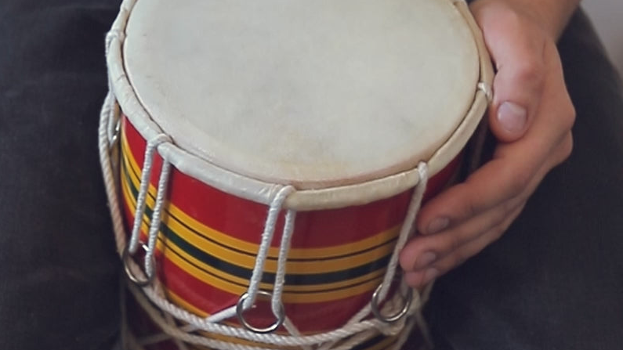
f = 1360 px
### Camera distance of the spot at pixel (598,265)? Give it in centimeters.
75.6 cm

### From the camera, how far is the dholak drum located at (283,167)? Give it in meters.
0.657 m

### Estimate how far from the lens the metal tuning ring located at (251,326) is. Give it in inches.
28.3 in

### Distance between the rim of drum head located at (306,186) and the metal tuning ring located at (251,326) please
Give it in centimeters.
10.7 cm

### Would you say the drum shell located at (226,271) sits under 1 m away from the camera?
yes

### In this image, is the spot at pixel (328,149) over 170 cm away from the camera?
no

